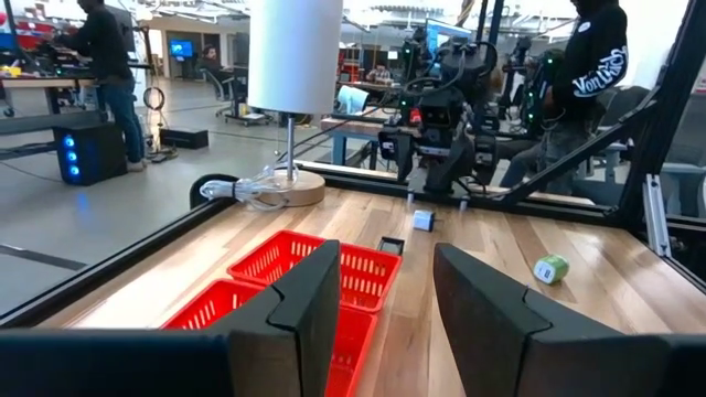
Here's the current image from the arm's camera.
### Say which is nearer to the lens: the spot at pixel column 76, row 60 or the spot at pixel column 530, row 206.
The spot at pixel column 530, row 206.

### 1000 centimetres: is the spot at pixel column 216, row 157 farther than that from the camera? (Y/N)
N.

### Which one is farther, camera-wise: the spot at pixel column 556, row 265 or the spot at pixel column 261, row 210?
The spot at pixel column 261, row 210.

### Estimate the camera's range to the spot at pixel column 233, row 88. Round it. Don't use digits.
Four hundred eighty centimetres.

